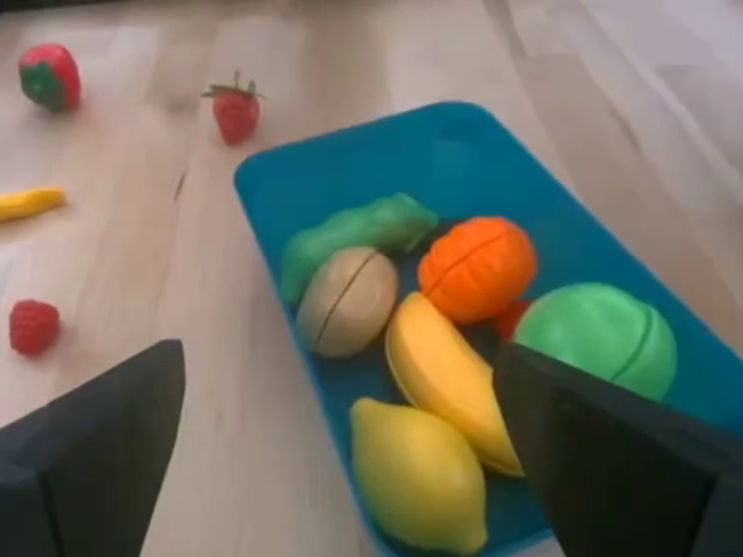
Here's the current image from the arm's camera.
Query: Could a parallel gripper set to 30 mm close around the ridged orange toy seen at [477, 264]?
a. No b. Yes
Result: a. No
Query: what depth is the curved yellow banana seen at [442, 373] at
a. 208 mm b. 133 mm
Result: a. 208 mm
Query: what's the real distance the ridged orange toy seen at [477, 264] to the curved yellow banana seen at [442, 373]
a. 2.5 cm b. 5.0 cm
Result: b. 5.0 cm
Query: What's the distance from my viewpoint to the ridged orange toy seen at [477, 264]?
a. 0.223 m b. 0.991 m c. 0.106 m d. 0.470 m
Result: a. 0.223 m
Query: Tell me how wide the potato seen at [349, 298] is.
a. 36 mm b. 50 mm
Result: a. 36 mm
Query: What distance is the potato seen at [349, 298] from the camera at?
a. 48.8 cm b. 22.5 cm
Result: b. 22.5 cm
